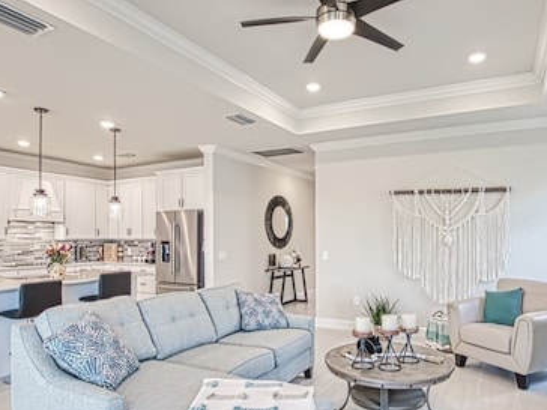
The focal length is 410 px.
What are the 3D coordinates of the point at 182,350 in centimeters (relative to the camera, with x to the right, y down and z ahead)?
(-68, 112, 310)

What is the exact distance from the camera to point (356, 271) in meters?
5.74

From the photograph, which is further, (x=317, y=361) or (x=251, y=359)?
(x=317, y=361)

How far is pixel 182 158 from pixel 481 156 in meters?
4.80

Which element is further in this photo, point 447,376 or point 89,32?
point 89,32

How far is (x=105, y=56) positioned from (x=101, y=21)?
0.30 meters

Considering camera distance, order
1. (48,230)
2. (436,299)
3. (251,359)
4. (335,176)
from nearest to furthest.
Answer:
1. (251,359)
2. (436,299)
3. (335,176)
4. (48,230)

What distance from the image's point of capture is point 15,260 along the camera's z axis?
6779 millimetres

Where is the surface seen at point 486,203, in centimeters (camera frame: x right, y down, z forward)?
(263, -1, 491)

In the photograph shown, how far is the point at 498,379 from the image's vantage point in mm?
3591

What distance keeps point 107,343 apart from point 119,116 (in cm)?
312

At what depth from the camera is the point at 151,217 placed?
23.9 ft

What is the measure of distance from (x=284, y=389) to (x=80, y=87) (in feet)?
10.8

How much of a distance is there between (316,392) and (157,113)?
11.0 ft

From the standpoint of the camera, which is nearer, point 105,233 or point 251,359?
point 251,359

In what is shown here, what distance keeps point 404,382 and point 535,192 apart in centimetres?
347

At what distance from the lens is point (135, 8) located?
3.21 metres

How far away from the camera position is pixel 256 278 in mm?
7073

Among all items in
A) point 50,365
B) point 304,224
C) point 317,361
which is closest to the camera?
point 50,365

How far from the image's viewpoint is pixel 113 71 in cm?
358

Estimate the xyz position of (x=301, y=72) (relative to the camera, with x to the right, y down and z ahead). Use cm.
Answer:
(30, -130, 426)

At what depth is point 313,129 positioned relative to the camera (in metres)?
5.48

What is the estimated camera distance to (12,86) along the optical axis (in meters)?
4.05
